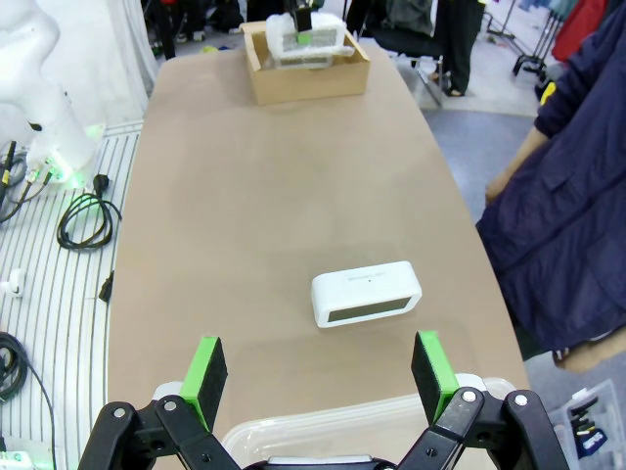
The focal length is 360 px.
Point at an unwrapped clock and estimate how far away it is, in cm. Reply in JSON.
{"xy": [368, 294], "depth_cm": 42.3}
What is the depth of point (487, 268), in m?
0.53
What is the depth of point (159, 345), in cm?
44.4
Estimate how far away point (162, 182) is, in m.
0.59
